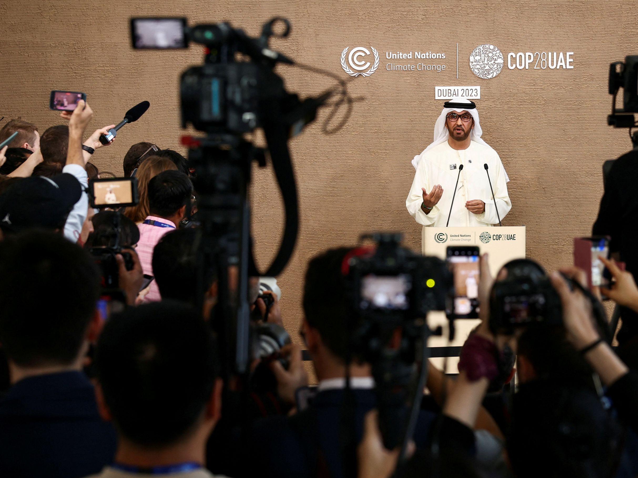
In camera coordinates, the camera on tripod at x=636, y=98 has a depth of 3.2 m.
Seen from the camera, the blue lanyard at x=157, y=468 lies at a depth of 2.0 m.
